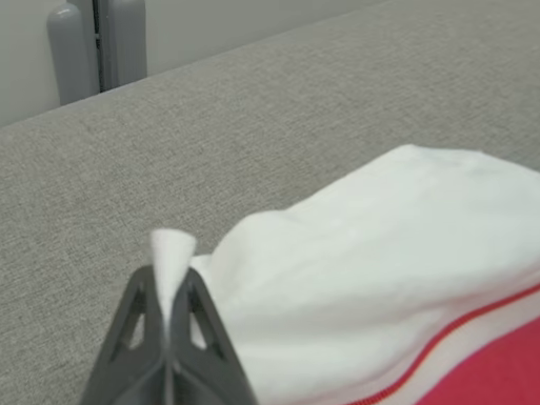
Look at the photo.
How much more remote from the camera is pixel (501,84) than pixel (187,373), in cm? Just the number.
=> 23.4
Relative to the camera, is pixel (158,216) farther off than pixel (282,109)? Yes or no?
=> No
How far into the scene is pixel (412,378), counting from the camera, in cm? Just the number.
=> 16.9
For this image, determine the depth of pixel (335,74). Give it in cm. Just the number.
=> 30.2
